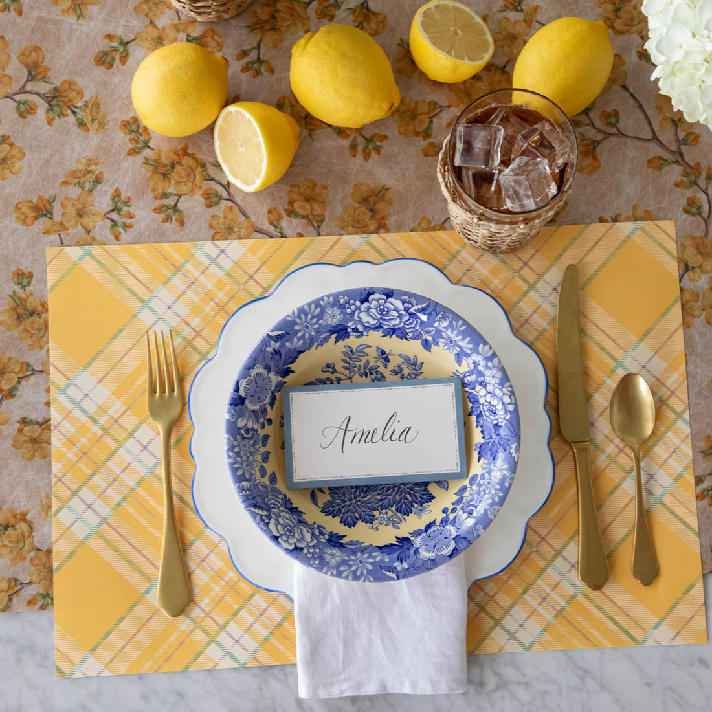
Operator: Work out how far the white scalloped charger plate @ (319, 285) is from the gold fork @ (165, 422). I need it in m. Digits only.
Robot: 0.149
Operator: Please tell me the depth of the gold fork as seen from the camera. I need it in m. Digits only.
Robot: 0.658
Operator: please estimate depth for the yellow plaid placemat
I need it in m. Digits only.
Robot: 0.659
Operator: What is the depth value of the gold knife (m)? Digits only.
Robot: 0.656
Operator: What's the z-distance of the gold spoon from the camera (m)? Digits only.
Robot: 0.662
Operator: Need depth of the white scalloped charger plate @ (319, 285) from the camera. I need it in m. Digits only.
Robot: 0.656
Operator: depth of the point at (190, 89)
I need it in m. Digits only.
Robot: 0.642
